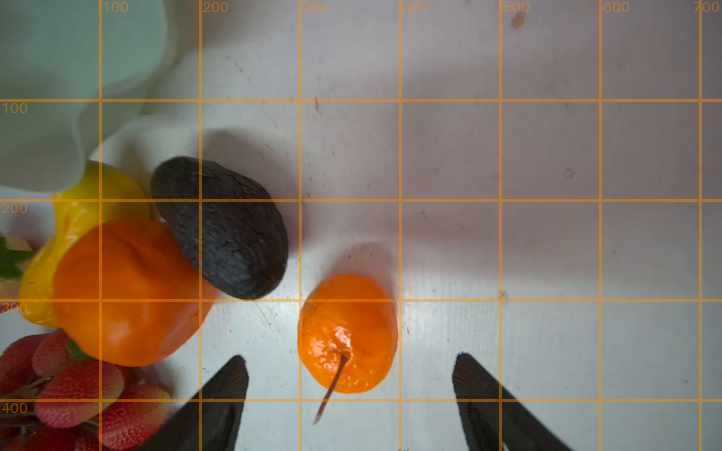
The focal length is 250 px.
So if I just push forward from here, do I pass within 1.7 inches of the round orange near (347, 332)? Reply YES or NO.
YES
